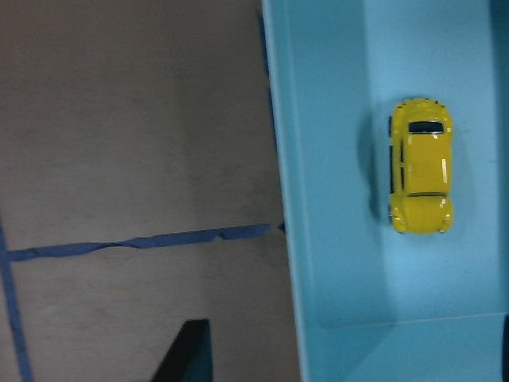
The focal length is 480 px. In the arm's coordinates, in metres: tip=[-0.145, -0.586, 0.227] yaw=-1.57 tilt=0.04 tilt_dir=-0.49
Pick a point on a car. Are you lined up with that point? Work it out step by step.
Car: at (420, 121)
Going straight down, the gripper lands at: (329, 210)
Gap right in the picture ≈ 0.067 m
Gap up in the picture ≈ 0.071 m
Picture right, in the arm's axes = (cos(yaw), sin(yaw)) = (cos(-1.57), sin(-1.57)) = (0.001, -1.000)
Picture up, in the arm's axes = (-sin(yaw), cos(yaw)) = (1.000, 0.001)
Move = gap right × picture right + gap up × picture up = 0.067 × (0.001, -1.000) + 0.071 × (1.000, 0.001) = (0.071, -0.067) m
New position = tip + move = (-0.145, -0.586) + (0.071, -0.067) = (-0.074, -0.653) m
Length of the move = √(0.071² + (-0.067)²) = 0.098 m
Lined up (within 0.02 m)? 0.098 ≥ 0.02, so no
